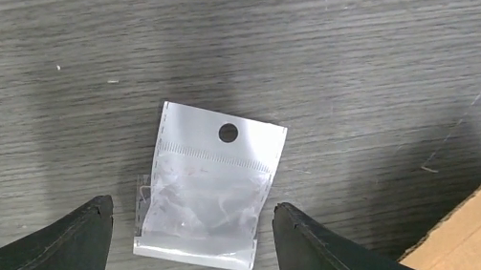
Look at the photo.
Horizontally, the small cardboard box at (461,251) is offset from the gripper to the right.
